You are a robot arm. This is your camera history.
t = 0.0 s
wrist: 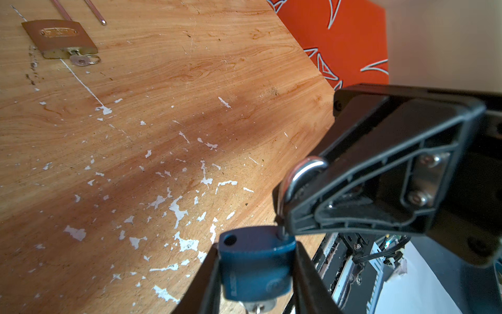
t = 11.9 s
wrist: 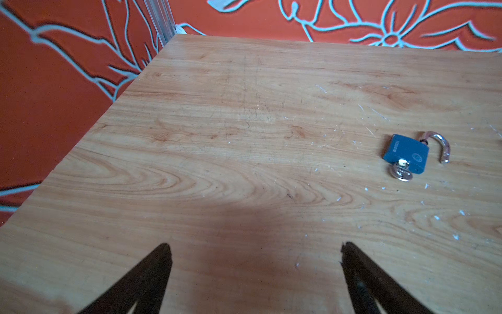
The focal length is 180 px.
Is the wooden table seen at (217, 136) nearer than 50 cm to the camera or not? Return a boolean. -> true
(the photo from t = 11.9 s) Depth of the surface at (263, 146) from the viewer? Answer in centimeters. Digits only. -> 22.4
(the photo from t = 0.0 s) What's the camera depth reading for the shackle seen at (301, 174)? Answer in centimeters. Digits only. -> 7.8
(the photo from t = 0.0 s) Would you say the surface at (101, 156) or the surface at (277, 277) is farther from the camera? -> surface at (101, 156)
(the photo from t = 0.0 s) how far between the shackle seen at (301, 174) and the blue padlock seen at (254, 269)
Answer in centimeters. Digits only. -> 4.5
